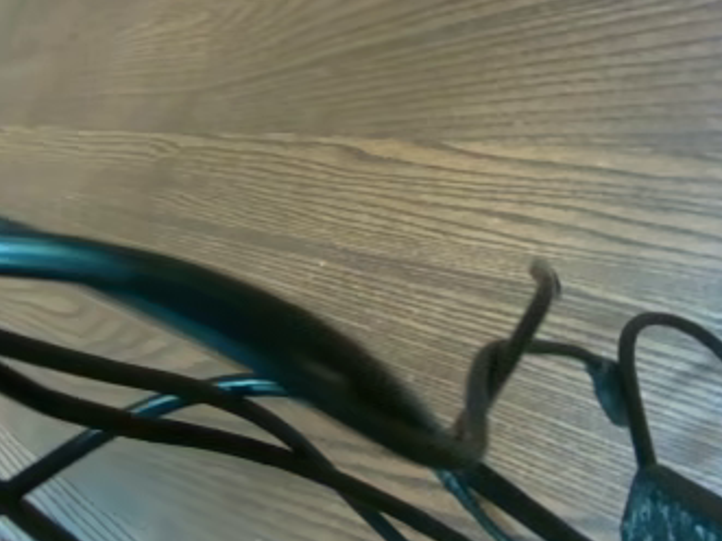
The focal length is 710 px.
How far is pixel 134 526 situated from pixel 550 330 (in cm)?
28.7

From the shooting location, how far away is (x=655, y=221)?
325mm

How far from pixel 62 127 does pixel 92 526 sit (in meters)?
0.419

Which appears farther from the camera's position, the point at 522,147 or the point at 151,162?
the point at 151,162

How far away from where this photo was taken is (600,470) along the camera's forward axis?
303 mm

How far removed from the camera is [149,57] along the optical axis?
0.646 metres

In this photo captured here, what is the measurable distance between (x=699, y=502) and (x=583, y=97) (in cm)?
31.1

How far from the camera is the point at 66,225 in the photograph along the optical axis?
2.043 ft

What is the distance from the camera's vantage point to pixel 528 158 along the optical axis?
373 mm

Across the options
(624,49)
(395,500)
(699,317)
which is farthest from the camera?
(624,49)

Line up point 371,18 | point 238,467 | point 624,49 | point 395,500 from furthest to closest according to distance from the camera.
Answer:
point 371,18, point 238,467, point 624,49, point 395,500

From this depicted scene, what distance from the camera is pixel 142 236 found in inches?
21.52

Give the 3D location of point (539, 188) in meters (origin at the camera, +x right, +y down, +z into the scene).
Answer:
(0.088, -0.041, 0.363)

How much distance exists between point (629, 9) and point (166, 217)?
34.5 centimetres

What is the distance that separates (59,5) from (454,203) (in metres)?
0.676

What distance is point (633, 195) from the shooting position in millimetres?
335

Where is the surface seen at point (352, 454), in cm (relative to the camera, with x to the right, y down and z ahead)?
(-0.6, 9.5, 37.2)

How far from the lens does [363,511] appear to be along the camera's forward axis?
1.165 feet

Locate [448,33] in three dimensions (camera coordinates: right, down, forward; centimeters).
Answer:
(5.2, -14.5, 43.5)

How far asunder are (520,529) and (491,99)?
0.727ft

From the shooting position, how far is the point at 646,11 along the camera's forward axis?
0.363m

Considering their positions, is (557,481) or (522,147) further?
(522,147)

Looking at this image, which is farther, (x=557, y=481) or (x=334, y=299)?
(x=334, y=299)
